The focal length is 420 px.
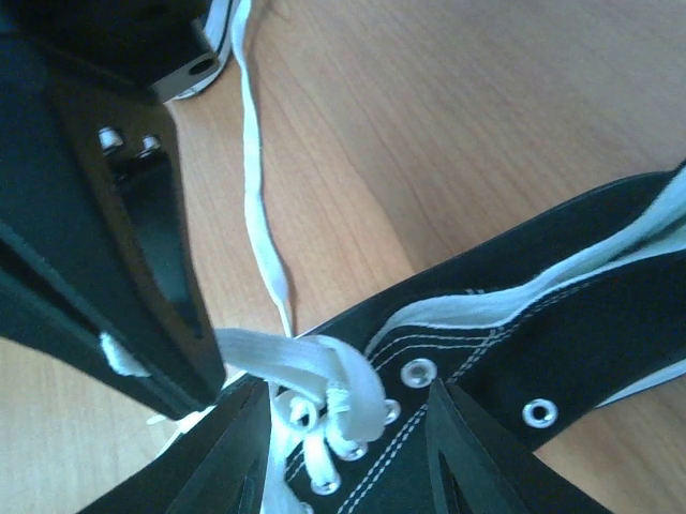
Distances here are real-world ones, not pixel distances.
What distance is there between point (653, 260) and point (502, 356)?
0.047m

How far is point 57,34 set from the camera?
70 millimetres

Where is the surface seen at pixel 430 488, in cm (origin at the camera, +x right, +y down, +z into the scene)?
(2.7, 7.2, 12.9)

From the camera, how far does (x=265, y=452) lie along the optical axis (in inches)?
3.55

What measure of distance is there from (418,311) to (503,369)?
0.030 meters

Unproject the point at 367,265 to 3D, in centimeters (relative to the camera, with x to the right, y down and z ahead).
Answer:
(1.1, 0.4, 19.8)

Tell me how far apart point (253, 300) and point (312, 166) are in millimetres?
79

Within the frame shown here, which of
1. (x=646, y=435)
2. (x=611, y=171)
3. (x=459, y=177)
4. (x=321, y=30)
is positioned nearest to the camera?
(x=646, y=435)

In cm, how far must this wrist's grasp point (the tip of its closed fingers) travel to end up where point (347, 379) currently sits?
1.4

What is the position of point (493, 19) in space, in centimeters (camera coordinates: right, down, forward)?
(7.6, -12.0, 21.1)

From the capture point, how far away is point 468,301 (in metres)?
0.122

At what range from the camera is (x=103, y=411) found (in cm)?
23.7

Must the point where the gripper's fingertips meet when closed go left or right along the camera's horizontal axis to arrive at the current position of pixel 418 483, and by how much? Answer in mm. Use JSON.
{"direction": "right", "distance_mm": 22}

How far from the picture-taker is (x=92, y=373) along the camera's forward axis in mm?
87

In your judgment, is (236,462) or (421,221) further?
(421,221)

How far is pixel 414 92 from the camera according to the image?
217 mm

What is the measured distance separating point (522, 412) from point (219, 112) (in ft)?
0.817

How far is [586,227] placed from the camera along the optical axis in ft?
0.419

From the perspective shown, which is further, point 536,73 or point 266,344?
point 536,73

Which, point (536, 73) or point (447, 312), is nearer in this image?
point (447, 312)

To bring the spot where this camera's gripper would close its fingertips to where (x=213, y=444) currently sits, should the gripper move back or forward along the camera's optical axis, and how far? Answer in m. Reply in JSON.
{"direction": "back", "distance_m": 0.034}

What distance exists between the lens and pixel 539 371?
12.0 cm

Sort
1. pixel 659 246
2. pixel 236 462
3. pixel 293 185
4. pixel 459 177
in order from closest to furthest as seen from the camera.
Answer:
pixel 236 462 → pixel 659 246 → pixel 459 177 → pixel 293 185

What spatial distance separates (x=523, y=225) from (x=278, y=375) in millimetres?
96

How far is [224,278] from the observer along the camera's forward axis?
23.1cm

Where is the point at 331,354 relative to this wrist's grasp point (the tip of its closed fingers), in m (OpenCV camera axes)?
(-0.004, -0.007, 0.019)

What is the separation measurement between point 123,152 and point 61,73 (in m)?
0.026
